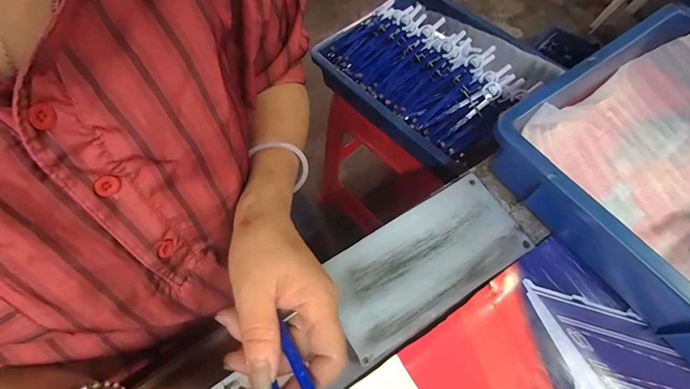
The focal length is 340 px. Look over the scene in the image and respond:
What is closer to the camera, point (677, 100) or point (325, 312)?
point (325, 312)

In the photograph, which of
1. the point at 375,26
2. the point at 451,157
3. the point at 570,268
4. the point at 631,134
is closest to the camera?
the point at 570,268

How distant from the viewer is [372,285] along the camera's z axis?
12.25 inches

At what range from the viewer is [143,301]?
23.8 cm

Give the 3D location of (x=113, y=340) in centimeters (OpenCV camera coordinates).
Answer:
(-17.8, 11.2, 26.4)

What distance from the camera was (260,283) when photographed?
0.694ft

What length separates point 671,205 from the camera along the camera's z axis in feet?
1.129

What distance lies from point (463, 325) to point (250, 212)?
0.677 feet

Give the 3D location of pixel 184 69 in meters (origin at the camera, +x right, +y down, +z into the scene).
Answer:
(-0.089, -0.070, 0.191)

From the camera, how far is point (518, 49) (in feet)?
1.948

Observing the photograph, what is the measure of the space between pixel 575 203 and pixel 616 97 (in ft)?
0.689

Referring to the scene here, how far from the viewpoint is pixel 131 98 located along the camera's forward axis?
0.590 ft

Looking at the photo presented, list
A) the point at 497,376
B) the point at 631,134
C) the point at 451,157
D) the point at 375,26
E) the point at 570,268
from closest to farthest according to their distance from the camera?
1. the point at 497,376
2. the point at 570,268
3. the point at 631,134
4. the point at 451,157
5. the point at 375,26

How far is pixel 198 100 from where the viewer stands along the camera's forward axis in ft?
0.674

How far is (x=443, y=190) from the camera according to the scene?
1.154 ft

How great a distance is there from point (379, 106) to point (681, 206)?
379mm

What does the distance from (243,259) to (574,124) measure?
14.25 inches

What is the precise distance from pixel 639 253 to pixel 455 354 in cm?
15.9

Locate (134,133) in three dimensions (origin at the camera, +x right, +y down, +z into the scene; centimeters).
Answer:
(-11.3, -3.3, 18.5)

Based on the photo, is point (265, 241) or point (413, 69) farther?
point (413, 69)

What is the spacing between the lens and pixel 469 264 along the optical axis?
31.8cm

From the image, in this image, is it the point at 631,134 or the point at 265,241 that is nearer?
the point at 265,241

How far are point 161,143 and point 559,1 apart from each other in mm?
1912
